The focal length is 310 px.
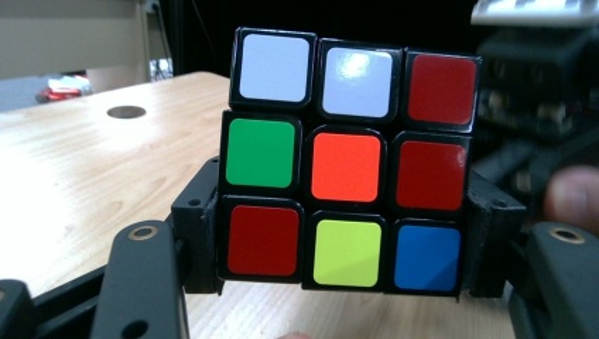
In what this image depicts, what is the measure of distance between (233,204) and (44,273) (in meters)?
0.207

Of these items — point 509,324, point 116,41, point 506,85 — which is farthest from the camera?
point 116,41

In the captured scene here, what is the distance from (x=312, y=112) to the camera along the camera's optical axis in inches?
3.11

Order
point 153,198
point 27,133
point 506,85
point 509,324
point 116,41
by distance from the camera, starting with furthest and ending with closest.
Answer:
point 116,41, point 27,133, point 153,198, point 509,324, point 506,85

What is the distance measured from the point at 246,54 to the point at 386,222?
0.183ft

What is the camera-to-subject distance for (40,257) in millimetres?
212

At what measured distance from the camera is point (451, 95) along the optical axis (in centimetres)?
7.8

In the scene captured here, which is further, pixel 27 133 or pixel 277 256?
pixel 27 133

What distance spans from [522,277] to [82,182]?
1.095 feet

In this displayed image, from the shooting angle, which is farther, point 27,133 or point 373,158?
point 27,133

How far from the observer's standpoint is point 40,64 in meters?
1.316

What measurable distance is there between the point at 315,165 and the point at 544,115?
141 mm

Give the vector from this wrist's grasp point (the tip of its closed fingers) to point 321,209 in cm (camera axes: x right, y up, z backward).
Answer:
(-0.5, -0.4, 3.2)

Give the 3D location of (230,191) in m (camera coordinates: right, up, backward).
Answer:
(-0.017, -0.006, -0.080)

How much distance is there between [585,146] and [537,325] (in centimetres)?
11.3

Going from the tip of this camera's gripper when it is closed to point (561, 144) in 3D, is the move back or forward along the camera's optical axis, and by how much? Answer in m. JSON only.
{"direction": "forward", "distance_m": 0.027}

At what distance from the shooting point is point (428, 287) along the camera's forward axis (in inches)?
3.13

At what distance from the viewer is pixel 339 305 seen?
218 mm

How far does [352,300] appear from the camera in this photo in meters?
0.223

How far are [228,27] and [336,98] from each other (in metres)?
1.374

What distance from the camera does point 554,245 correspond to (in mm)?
63

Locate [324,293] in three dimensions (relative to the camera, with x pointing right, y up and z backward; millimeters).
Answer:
(20, -92, -225)

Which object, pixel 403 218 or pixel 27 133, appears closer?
pixel 403 218

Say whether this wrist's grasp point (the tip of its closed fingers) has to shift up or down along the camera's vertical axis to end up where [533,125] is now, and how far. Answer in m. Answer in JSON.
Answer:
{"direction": "up", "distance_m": 0.029}

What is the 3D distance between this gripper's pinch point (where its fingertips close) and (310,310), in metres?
0.135

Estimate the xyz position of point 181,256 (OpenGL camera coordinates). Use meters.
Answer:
(-0.027, -0.021, -0.071)

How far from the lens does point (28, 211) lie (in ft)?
0.809
